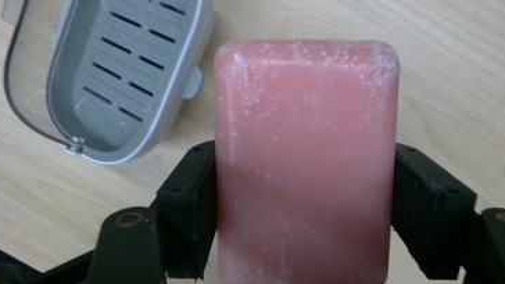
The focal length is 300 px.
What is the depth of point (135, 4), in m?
0.179
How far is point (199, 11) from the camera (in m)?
0.145
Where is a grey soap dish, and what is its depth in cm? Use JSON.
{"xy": [103, 72], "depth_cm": 18.5}
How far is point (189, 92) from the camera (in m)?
0.159
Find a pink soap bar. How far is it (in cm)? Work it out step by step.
Position in the image: (305, 93)
Edge pixels: (217, 167), (393, 167)
Size in pixels = 393 - 217 = 176 px
True size ≈ 4.7 cm
Distance = focal length · true size / size in pixels = 300 · 4.7 / 176 = 8.0 cm
